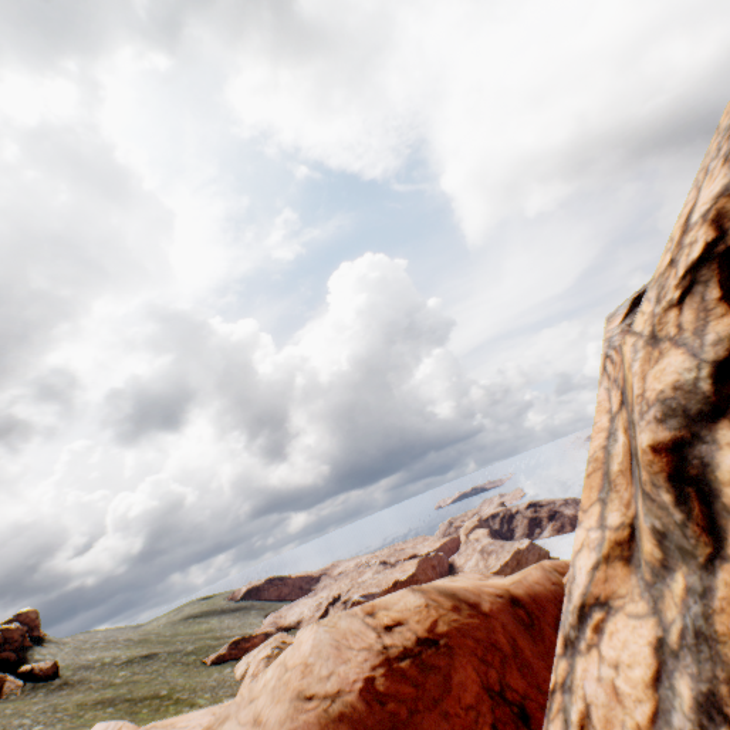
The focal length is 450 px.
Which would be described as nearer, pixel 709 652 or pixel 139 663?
pixel 709 652

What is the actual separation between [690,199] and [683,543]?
4.81 m

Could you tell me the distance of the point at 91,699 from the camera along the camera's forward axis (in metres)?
64.8

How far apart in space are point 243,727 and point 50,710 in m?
72.4

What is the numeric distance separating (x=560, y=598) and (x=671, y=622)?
33.8ft

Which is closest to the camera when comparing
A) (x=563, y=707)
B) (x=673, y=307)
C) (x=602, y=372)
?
(x=673, y=307)

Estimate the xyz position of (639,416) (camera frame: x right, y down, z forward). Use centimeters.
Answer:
(354, 64, 616)

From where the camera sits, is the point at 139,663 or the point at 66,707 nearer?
the point at 66,707

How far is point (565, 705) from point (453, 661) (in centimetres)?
549

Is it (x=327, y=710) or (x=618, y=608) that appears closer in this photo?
(x=618, y=608)

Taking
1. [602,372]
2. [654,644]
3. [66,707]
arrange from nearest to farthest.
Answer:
[654,644], [602,372], [66,707]

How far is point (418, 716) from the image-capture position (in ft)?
35.5

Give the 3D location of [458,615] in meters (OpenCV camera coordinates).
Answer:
(2.43, 6.64, 12.83)

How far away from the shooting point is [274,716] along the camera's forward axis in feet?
37.5

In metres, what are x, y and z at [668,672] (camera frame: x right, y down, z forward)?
(3.25, 3.29, 5.34)

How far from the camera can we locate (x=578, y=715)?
249 inches

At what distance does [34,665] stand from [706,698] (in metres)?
98.0

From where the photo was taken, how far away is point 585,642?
21.9 feet

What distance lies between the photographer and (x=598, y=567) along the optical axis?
22.8ft

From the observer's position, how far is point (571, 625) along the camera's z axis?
7.07 meters

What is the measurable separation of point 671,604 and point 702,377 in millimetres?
2614

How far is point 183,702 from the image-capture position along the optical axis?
6241 cm

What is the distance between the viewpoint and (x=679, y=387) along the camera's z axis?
5.68 m
